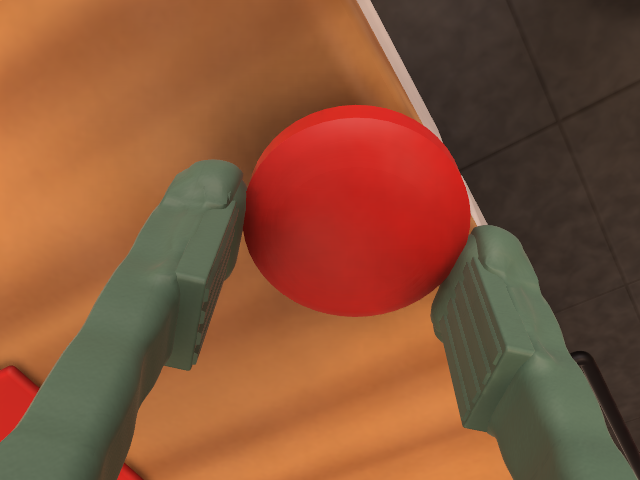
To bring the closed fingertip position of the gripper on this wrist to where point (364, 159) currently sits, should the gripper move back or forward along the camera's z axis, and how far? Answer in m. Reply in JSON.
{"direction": "back", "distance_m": 0.021}

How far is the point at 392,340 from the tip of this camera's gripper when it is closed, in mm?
55

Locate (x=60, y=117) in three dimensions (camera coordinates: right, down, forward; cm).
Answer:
(-6.6, -3.1, 14.7)

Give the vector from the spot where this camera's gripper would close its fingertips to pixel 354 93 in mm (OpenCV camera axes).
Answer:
(3, -38, 5)

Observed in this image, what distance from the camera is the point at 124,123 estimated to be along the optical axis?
14.7cm

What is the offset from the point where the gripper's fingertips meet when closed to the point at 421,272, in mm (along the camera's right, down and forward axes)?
(17, 4, -8)

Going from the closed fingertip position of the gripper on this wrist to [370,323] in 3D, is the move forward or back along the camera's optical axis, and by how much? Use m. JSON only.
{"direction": "forward", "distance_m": 0.041}

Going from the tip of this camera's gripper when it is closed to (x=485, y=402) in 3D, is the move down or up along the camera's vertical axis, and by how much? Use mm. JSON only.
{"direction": "down", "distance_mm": 28}

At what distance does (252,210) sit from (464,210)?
45 mm

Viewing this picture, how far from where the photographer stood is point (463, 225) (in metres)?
0.125

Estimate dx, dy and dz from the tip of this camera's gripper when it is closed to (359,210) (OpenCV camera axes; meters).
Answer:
(0.003, -0.009, -0.015)

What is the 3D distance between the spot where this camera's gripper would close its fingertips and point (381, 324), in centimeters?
4.9

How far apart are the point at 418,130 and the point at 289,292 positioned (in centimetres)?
4.7

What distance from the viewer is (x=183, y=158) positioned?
0.496 feet

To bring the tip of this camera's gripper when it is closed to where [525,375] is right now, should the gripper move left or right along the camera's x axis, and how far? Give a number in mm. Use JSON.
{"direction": "right", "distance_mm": 30}

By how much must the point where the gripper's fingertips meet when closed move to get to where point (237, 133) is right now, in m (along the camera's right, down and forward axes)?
(-0.027, -0.030, 0.011)

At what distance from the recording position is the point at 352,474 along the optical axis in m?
0.214

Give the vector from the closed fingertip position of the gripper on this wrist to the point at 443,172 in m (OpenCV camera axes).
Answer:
(0.019, -0.017, -0.018)

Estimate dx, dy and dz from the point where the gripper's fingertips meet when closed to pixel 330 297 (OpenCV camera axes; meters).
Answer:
(-0.003, 0.010, -0.003)

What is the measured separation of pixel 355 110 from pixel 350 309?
1.79 inches
